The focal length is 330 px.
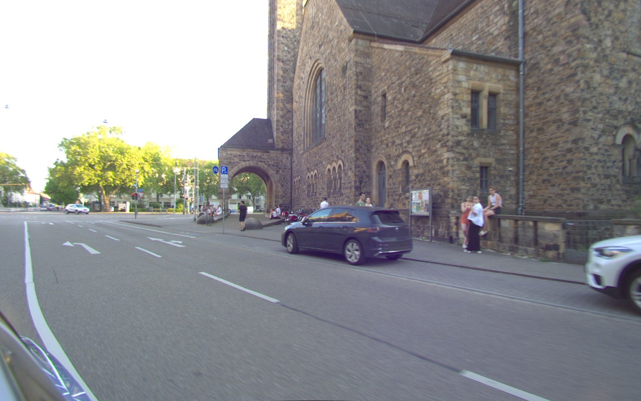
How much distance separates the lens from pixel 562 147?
11.4 meters

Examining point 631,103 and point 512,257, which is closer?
point 512,257

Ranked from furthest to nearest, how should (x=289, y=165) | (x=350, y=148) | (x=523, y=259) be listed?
(x=289, y=165) > (x=350, y=148) > (x=523, y=259)

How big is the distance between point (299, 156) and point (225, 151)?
724 centimetres

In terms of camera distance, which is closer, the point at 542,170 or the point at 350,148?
the point at 542,170

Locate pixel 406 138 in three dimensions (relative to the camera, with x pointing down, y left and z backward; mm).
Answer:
(-2679, -4091, -15045)

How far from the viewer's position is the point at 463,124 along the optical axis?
12.3 metres

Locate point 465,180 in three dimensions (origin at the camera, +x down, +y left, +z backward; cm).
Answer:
(-68, -551, -1222)

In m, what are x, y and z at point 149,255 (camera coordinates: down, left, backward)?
(1.62, 4.92, -9.84)

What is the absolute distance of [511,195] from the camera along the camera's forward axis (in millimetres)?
12833

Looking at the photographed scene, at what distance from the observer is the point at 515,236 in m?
9.32

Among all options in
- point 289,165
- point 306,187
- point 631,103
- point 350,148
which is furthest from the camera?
point 289,165

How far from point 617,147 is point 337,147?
13074 millimetres

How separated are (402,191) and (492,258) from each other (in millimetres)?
6800

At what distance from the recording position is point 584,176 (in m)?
10.7

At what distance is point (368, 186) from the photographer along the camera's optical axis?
18.4 m

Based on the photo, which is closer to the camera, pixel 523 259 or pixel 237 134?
pixel 523 259

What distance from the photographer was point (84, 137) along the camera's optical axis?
239ft

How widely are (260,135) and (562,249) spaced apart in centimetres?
2996

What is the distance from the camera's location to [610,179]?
1107 cm

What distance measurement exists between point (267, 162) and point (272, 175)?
1.35 m

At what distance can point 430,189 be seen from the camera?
12.6m

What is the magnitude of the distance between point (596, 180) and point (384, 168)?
8877 millimetres
